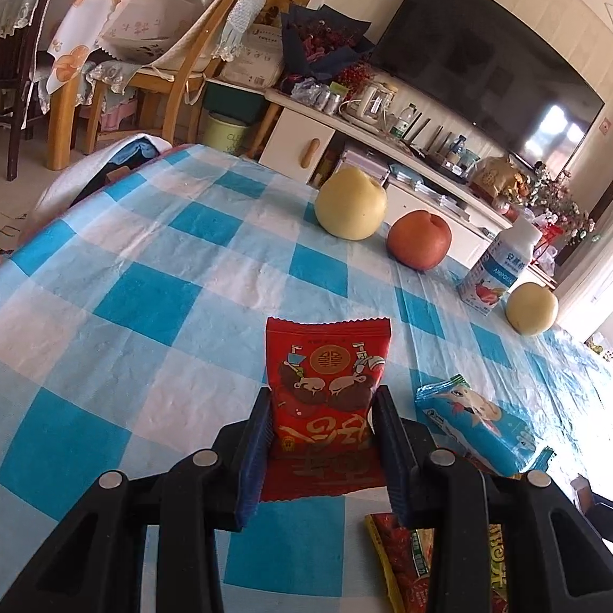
Operator: If the goal is to get the cloth at (114, 344) farther from the photo's vertical midline, should I tap its right or left side?
Robot: Right
Operator: If a printer prints this photo starting from its bottom edge, which of the yogurt bottle at (508, 255) or the red packet at (324, 370) gets printed first?
Robot: The red packet
Operator: Sorting the red apple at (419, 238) and the red packet at (324, 370) by pixel row counted from the top, largest first, which ends up first in the list: the red apple or the red packet at (324, 370)?
Robot: The red packet
Operator: If the camera pans left, does the red apple leave the frame later or earlier than whatever is at the centre right now?
Robot: Earlier
Operator: Seen from the camera, does reaching the red packet at (324, 370) from its left put the hand between the red apple and the red packet at (324, 370)?
Robot: No
Operator: From the camera's view, to catch the yogurt bottle at (508, 255) before it topples sideways into the red packet at (324, 370), put the support on its right or left side?
Robot: Left
